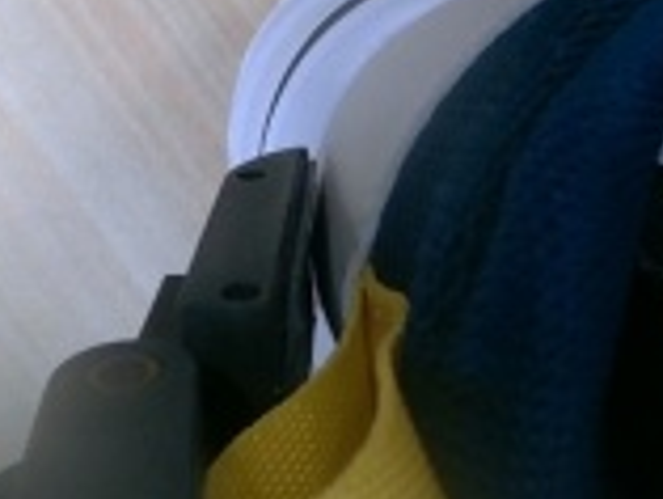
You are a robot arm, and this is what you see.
1. So how far away from us is the navy collar at (546, 298) in this picture?
a. 7.1cm b. 1.6cm c. 0.8cm d. 3.4cm
a
2. i need the depth for the point at (69, 327)
a. 17.2cm b. 30.3cm c. 53.3cm
a
3. Is the distance from the camera to the point at (546, 260) smaller than the distance from the camera to the point at (293, 44)?
a. No b. Yes
b
4. What's the distance to the point at (204, 412) from the camera position?
a. 3.7cm b. 5.3cm c. 7.6cm
c
5. What's the depth to the point at (542, 433)?
a. 35.8cm b. 7.0cm c. 20.8cm d. 12.1cm
b
6. In terms of depth, which comes first from the camera: the point at (458, 479) or the point at (133, 74)?
a. the point at (133, 74) b. the point at (458, 479)
b
7. Between the point at (293, 44) and the navy collar at (546, 298), how far is it?
a. 8.4cm b. 5.4cm c. 13.1cm d. 20.5cm
a
